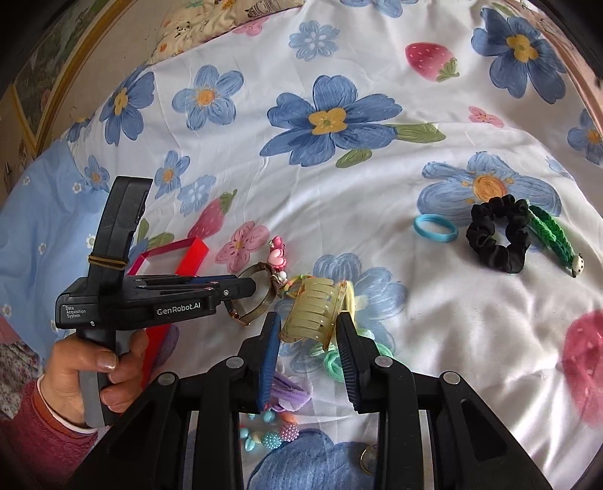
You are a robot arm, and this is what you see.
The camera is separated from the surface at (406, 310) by 15 cm.
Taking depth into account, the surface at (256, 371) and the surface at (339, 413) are 9 cm apart.
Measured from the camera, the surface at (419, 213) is 20 cm away.
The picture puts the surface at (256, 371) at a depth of 7 cm.
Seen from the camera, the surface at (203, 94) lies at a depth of 39 cm.
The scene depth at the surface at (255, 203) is 32 cm.
